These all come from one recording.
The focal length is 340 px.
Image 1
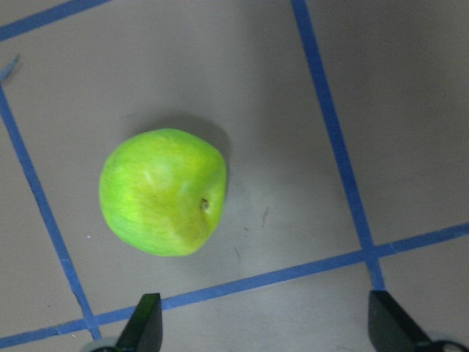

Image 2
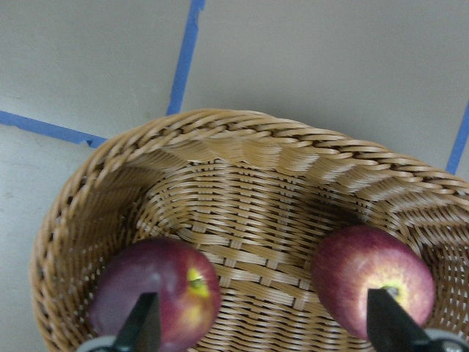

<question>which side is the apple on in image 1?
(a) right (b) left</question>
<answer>b</answer>
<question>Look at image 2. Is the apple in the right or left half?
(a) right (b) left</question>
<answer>a</answer>
